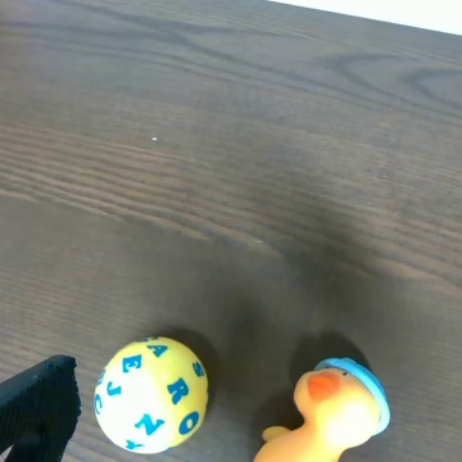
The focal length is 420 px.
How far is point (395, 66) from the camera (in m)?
0.472
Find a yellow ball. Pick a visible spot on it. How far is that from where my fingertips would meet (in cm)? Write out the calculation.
Where the fingertips would meet: at (266, 379), depth ≈ 9.5 cm
Yellow ball: at (153, 383), depth ≈ 22.9 cm
Forward = object depth − fingertip depth = 22.9 − 9.5 = 13.4 cm
Right of the fingertips ≈ -6.4 cm
Down from the fingertips ≈ 4.9 cm
Total distance = √(forward² + right² + down²) = √(13.4² + (-6.4)² + 4.9²) = 15.6 cm
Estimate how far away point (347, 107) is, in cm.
43.5
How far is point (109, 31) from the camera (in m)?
0.482
